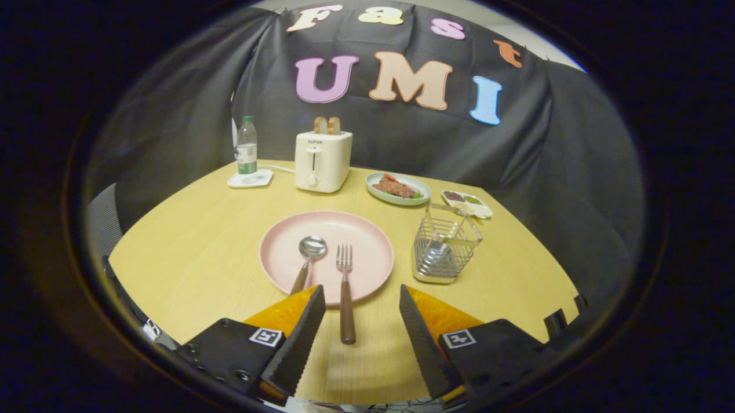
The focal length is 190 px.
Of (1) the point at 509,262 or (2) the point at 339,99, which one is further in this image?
(2) the point at 339,99

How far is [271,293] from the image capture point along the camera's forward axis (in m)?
0.200

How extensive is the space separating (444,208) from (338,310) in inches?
9.48

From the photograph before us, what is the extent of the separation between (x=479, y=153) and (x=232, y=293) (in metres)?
1.037

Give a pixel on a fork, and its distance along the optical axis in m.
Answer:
[345,288], 0.205 m

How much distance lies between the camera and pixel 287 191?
0.478m

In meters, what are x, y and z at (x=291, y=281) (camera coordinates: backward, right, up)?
(-0.219, -0.101, -0.112)

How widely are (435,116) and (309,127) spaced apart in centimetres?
57.2

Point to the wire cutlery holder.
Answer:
[444, 247]

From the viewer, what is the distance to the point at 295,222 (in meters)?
0.322

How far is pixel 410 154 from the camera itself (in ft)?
2.720

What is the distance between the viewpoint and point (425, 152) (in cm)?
81.8

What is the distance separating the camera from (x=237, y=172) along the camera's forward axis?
0.566 m

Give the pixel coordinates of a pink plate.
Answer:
(367, 237)

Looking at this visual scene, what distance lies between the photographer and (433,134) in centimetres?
77.0

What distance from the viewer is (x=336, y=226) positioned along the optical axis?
0.349 meters

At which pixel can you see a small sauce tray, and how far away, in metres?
[466, 203], 0.564 metres

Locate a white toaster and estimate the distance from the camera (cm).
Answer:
(321, 160), 43.8 cm

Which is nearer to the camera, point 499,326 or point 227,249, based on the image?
point 499,326

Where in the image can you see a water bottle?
[246,145]

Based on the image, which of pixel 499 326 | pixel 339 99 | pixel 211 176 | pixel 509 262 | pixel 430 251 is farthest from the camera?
pixel 339 99

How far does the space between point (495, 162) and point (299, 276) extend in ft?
3.270

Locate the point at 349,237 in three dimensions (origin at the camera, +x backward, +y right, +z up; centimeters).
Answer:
(-32.8, -3.2, -6.2)
